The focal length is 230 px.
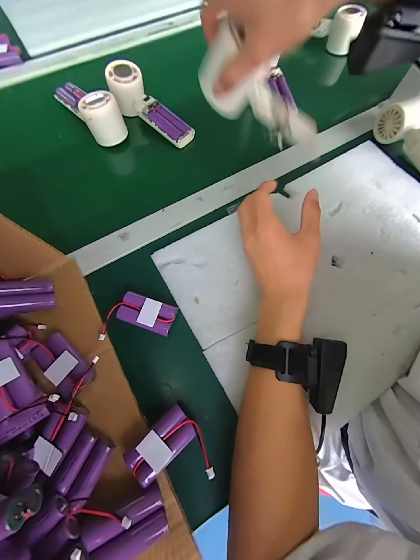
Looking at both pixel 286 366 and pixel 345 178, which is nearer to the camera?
pixel 286 366

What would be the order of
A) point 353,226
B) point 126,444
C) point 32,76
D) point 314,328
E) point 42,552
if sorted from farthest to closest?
point 32,76 > point 353,226 > point 314,328 > point 126,444 > point 42,552

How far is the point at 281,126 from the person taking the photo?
0.266m

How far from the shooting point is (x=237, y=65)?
212 mm

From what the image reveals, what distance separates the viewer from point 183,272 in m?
0.293

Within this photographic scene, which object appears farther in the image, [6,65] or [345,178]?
[6,65]

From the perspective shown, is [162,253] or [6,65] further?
[6,65]

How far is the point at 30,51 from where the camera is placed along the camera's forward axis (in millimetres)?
450

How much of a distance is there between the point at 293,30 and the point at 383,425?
0.361 meters

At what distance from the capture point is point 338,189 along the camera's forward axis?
343 mm

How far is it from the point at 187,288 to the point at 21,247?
0.178 metres

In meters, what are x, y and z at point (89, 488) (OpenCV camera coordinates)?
(-0.109, 0.188, 0.207)

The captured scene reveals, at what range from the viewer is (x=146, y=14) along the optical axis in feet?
1.666

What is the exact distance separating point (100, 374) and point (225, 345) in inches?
5.70

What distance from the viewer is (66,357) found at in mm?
242

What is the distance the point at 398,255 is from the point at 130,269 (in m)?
0.362

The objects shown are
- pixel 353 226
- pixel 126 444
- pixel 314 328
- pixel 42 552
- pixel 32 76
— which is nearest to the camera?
pixel 42 552

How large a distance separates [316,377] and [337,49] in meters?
0.632

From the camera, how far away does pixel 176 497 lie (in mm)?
224

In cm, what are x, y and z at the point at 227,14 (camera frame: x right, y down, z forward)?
(1.5, -23.3, 20.1)

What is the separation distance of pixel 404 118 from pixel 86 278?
1.707ft

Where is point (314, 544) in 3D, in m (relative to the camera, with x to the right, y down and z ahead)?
(0.074, 0.188, 0.163)

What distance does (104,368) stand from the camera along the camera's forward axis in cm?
26.0
